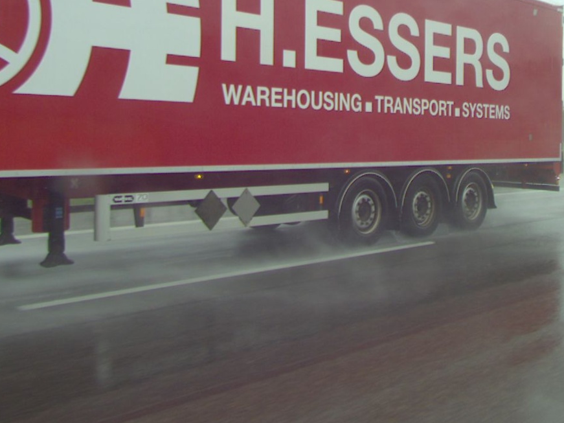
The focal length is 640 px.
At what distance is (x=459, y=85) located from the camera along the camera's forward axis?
10076mm

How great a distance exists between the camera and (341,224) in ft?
27.2

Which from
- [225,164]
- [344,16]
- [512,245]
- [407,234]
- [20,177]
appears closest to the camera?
[20,177]

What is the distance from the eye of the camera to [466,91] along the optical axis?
33.5 ft

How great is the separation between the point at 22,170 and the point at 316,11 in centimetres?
412

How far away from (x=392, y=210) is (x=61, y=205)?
452 centimetres

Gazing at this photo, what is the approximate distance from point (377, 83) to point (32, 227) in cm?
494

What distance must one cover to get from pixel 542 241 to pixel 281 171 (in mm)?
3785

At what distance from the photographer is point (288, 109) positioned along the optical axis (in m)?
7.86

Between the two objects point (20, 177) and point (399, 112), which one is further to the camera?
point (399, 112)

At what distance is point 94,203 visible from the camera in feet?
29.1

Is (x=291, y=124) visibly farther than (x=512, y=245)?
No

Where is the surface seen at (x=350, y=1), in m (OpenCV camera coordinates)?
(0.92, -2.68, 8.35)

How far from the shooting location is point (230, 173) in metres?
7.31

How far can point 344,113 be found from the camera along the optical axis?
27.4ft

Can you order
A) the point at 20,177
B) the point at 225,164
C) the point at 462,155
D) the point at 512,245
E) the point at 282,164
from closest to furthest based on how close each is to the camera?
the point at 20,177
the point at 225,164
the point at 282,164
the point at 512,245
the point at 462,155

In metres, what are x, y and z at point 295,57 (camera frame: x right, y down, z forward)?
(0.17, -1.83, 7.81)

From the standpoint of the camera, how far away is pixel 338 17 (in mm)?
8254

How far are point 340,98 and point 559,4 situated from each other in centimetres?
620

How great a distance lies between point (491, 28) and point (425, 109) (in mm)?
2232

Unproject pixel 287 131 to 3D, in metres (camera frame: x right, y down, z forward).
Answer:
(0.07, -0.95, 7.92)

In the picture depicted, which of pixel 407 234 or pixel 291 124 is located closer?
pixel 291 124

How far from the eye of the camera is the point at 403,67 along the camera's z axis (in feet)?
30.0
